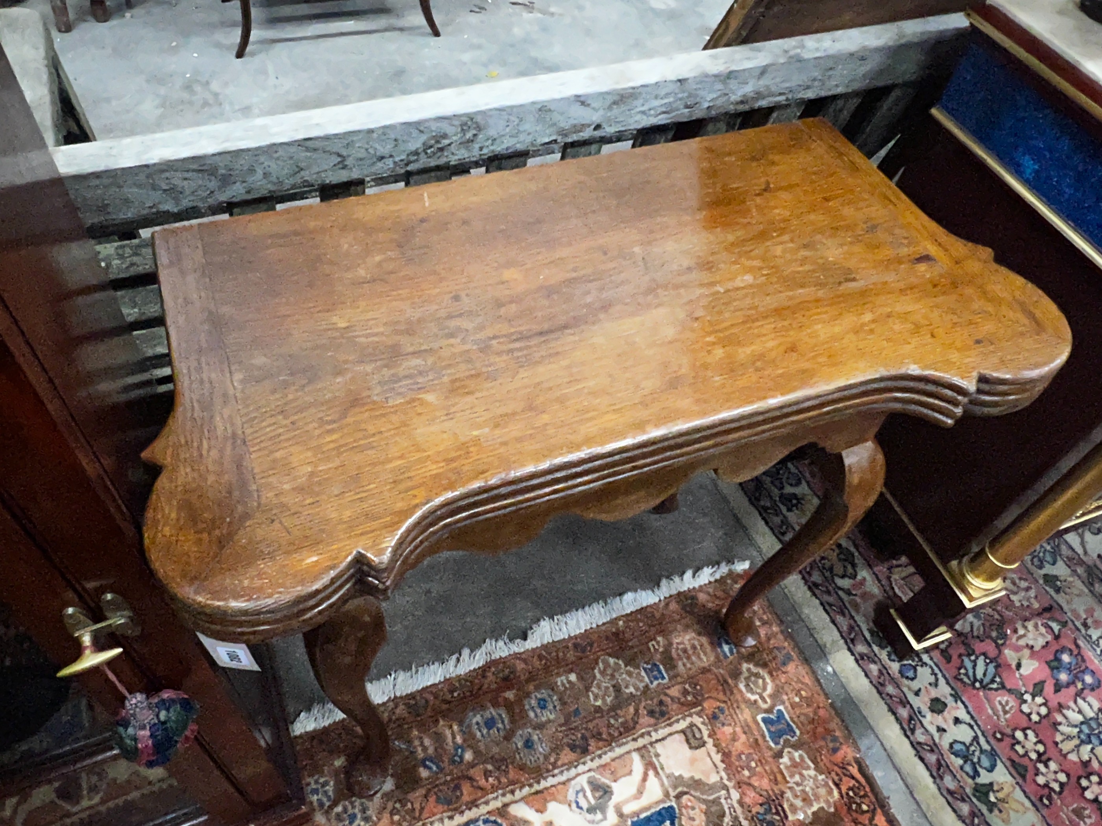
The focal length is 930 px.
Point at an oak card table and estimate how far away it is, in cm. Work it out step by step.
Position in the image: (549, 371)
Endpoints: (159, 464), (1032, 285)
Span in pixels = √((1032 - 159)² + (464 - 285)²) = 891 px
Actual span ≈ 80.7 cm
Distance from the camera = focal length · actual span / span in pixels = 930 · 80.7 / 891 = 84.2 cm
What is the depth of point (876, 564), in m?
1.469
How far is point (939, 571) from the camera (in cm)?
129.5
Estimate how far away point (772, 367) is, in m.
0.827
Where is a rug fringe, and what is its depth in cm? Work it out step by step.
Position in the image: (509, 648)
Endpoints: (291, 727), (747, 562)
Span in pixels = √((747 - 291)² + (727 - 562)²) = 485 px
Actual span ≈ 69.4 cm
Distance from the camera = focal length · actual span / span in pixels = 930 · 69.4 / 485 = 133.1 cm
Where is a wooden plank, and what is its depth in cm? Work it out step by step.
Position in the image: (475, 121)
Endpoints: (72, 187), (964, 29)
Span in pixels = √((964 - 72)² + (187 - 29)²) = 906 px
Actual span ≈ 101.1 cm
Distance from the camera = focal length · actual span / span in pixels = 930 · 101.1 / 906 = 103.8 cm
